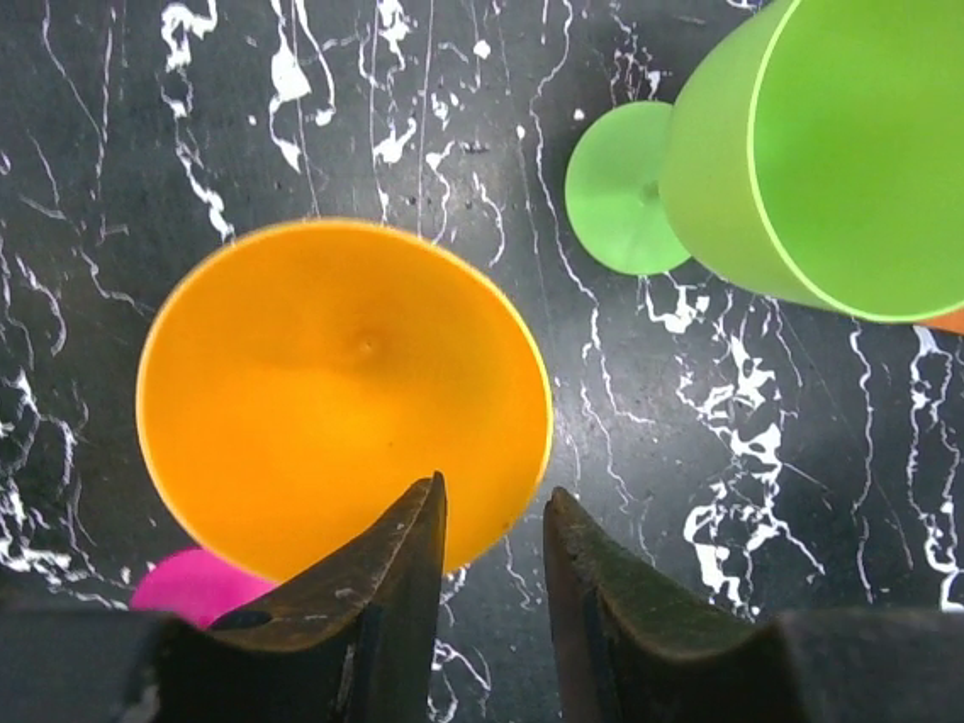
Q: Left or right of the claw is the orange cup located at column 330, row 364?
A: Left
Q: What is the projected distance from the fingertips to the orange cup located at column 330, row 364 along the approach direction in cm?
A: Approximately 6.4 cm
